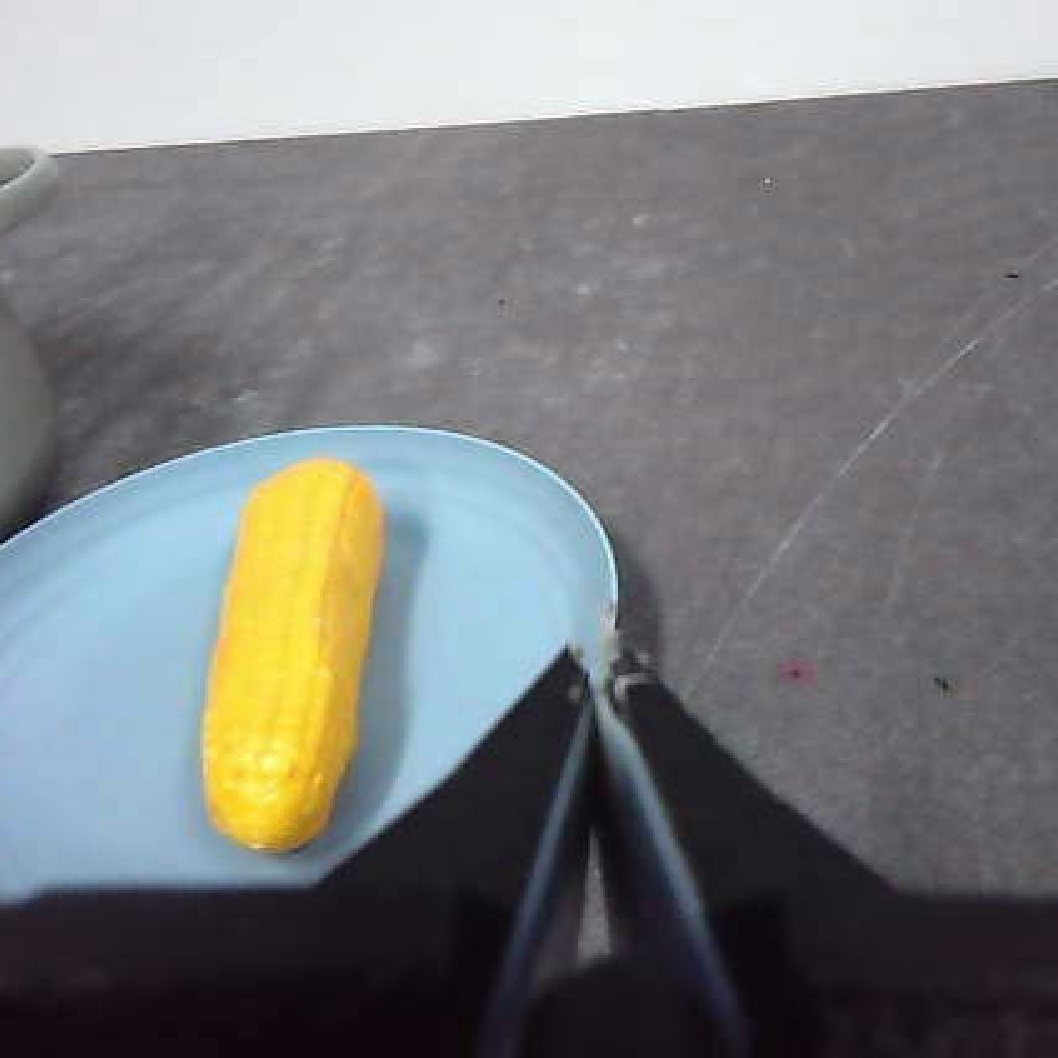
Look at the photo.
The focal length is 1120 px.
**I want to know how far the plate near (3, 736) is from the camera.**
11.8 in.

